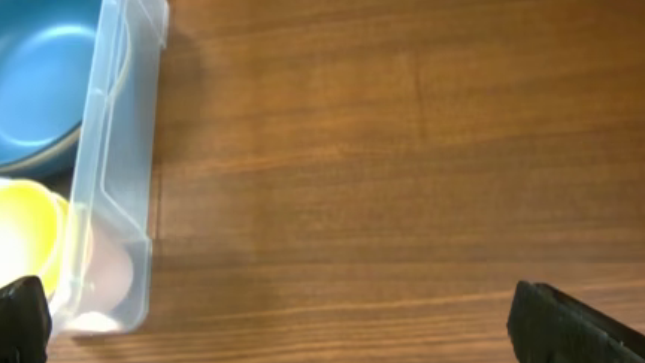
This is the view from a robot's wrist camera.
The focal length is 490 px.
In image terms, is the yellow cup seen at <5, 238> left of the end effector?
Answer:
Yes.
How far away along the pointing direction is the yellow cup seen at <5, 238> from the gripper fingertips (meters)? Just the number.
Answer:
0.160
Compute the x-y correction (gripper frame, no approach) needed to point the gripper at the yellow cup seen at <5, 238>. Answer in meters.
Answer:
left: 0.172, down: 0.110
